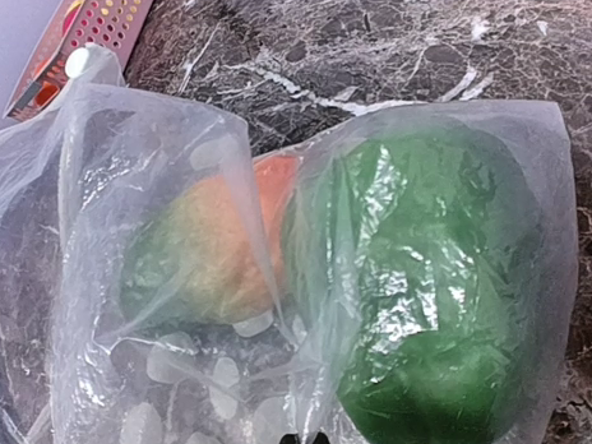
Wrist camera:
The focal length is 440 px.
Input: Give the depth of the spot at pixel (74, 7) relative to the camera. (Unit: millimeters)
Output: approximately 488 millimeters
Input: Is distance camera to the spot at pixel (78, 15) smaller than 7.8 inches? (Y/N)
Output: N
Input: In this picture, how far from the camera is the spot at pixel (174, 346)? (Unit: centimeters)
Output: approximately 18.1 centimeters
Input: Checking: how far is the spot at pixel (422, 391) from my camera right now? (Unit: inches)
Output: approximately 3.4 inches
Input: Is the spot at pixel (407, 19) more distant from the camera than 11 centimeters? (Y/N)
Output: Y
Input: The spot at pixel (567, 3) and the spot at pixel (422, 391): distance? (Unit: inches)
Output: approximately 6.9 inches
